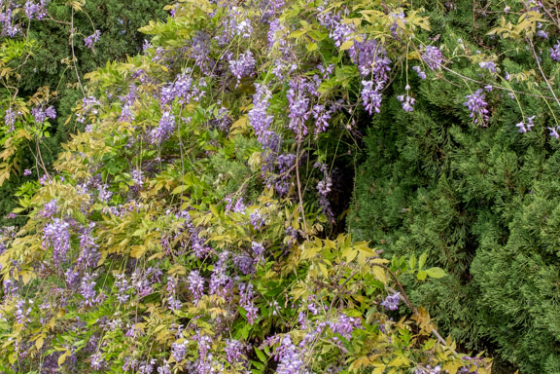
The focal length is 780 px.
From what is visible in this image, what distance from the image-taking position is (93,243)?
3.86 meters

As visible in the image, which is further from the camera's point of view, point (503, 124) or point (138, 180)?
point (138, 180)

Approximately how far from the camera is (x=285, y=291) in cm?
322

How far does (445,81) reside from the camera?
113 inches

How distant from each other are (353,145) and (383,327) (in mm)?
836

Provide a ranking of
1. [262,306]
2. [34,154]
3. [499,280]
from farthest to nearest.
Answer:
1. [34,154]
2. [262,306]
3. [499,280]

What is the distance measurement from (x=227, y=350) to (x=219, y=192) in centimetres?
73

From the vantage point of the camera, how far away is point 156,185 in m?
3.94

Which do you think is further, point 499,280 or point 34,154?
point 34,154

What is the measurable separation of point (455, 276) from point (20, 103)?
3.56 meters

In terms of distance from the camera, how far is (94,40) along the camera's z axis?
5552 millimetres

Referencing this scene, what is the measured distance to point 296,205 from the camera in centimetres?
338

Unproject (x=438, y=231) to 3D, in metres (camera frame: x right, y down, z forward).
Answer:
(0.59, 0.16, 2.93)

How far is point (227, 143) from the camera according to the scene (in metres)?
3.73

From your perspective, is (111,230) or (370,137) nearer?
(370,137)

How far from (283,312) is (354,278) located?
0.48m

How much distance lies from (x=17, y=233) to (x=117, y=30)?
1699 mm

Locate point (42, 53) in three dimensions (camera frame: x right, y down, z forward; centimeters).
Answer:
(-170, -96, 546)

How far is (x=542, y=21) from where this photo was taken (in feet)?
9.33

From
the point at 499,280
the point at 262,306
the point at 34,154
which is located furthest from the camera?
the point at 34,154

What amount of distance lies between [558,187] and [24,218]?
416cm

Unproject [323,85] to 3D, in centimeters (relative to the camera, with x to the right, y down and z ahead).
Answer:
(17, -40, 306)

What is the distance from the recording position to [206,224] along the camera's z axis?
3.47 meters
